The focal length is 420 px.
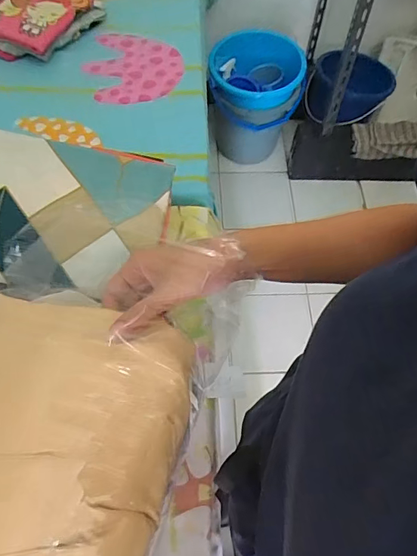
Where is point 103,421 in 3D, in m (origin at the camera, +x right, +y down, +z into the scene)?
(-0.082, 0.113, 0.315)

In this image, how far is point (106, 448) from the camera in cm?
30.6

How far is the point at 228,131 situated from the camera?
5.453ft

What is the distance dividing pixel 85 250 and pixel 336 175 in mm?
1488

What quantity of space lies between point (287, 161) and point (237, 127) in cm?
28.3

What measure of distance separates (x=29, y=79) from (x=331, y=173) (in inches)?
50.31

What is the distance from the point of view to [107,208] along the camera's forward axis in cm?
60.0

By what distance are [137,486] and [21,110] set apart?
77.3 cm

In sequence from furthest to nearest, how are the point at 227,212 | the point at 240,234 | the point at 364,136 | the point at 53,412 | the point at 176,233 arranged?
the point at 227,212 → the point at 364,136 → the point at 176,233 → the point at 240,234 → the point at 53,412

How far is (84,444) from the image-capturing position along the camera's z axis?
303mm

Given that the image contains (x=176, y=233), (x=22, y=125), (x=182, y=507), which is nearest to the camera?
(x=182, y=507)

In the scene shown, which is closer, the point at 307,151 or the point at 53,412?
the point at 53,412

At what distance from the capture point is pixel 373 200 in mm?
1924

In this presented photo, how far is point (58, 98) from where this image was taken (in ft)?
2.797

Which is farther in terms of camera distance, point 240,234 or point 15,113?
point 15,113

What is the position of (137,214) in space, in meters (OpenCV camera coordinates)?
(-0.104, -0.088, 0.615)

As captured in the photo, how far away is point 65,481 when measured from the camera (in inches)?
11.36

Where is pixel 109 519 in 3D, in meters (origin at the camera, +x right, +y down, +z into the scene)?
(-0.072, 0.175, 0.286)

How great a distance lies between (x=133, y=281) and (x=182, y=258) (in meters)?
0.056

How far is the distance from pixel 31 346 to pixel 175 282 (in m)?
0.132

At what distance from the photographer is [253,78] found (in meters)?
1.735

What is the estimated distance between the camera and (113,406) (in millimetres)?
322

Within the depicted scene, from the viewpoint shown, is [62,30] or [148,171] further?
[62,30]
